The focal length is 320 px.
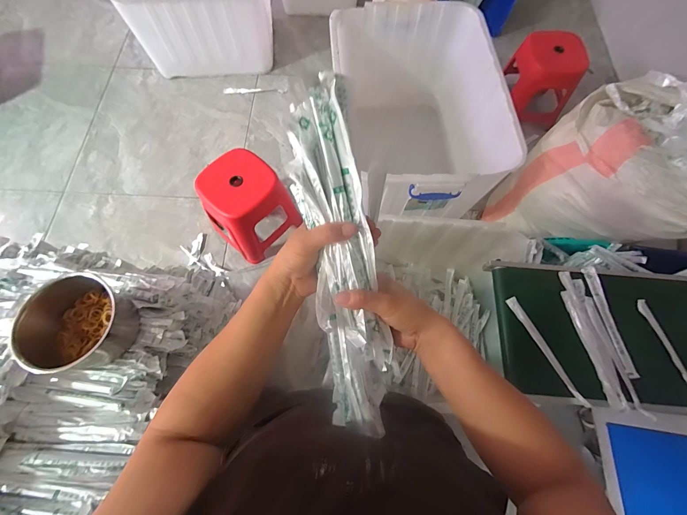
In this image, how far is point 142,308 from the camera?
1.690ft

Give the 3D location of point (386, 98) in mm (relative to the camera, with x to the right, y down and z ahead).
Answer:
(213, -796, 1577)

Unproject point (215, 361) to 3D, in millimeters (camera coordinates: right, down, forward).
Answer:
(-127, 103, 312)

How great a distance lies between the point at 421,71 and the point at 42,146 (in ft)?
5.991

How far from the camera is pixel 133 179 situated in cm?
146.4

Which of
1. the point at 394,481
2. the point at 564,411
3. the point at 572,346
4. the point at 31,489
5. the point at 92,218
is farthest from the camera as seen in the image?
the point at 92,218

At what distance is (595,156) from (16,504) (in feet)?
4.229

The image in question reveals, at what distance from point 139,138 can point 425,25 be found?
1.420 m

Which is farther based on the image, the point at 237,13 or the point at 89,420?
the point at 237,13

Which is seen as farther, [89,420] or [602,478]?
[602,478]

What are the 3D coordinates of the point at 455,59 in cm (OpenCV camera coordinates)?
(46.7, -82.7, 131.7)

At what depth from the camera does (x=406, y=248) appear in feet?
3.704

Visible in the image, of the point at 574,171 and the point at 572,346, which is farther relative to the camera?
the point at 574,171

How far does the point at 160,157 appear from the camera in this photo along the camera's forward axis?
1518mm

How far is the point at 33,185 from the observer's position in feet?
4.908

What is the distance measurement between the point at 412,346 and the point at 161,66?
1.925 metres

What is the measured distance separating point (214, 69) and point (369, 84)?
2.724ft

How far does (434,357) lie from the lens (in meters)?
0.331

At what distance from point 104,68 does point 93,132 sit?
0.426 metres

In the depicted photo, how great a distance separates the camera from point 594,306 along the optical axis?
0.819 meters

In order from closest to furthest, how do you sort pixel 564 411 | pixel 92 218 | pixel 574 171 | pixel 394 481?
pixel 394 481, pixel 574 171, pixel 564 411, pixel 92 218

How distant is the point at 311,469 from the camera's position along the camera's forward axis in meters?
0.236

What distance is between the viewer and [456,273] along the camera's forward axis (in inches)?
49.27
